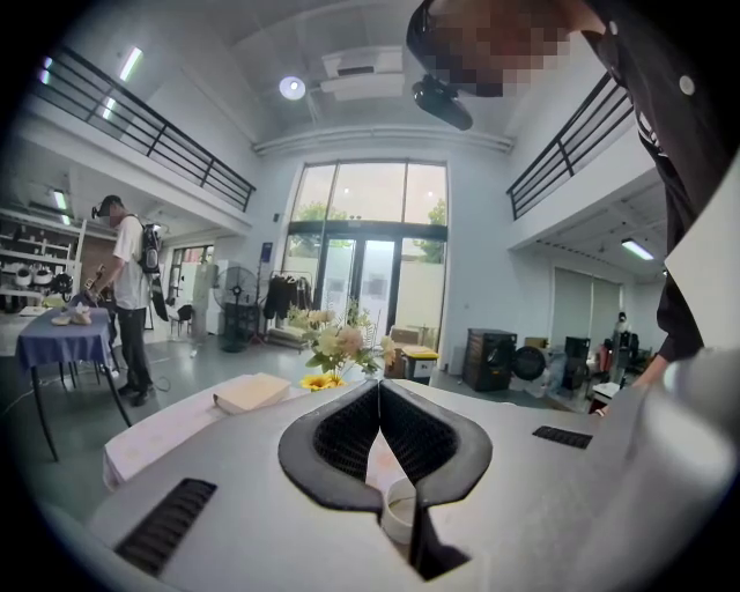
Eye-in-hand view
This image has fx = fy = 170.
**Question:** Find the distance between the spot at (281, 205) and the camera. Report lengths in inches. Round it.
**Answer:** The camera is 131 in from the spot at (281, 205).

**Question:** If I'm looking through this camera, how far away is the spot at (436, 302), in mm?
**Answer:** 3209 mm, roughly.

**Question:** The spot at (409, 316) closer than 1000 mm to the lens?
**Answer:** No

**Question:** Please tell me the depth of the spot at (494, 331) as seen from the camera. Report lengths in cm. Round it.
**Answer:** Roughly 232 cm from the viewpoint.

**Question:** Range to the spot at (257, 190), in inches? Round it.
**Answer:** Its depth is about 135 in.

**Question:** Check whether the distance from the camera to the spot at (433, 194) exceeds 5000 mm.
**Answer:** No

